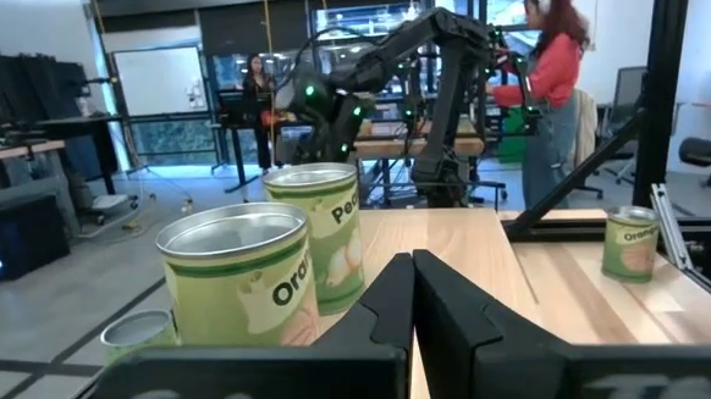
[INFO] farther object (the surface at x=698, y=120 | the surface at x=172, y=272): the surface at x=698, y=120
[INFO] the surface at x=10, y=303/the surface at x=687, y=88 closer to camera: the surface at x=10, y=303
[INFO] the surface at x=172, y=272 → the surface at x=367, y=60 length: 0.50 meters
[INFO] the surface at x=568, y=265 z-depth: 0.63 meters
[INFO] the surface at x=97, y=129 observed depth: 3.90 meters
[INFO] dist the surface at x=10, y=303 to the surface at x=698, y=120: 5.62 meters
